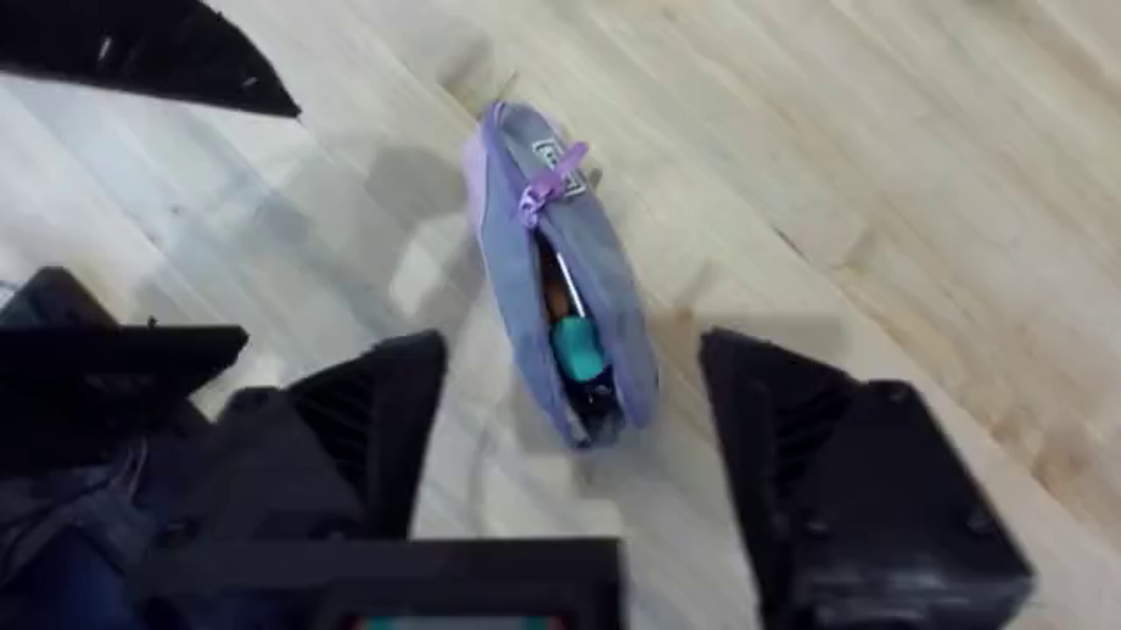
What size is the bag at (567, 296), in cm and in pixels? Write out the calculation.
Actual span ≈ 22.3 cm
Edges: (502, 102), (615, 439)
Apparent span = sqrt((615 - 502)^2 + (439 - 102)^2) = 355 px
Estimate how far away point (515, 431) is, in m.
0.44
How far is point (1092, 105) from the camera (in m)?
0.42
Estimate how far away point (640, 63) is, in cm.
44.4
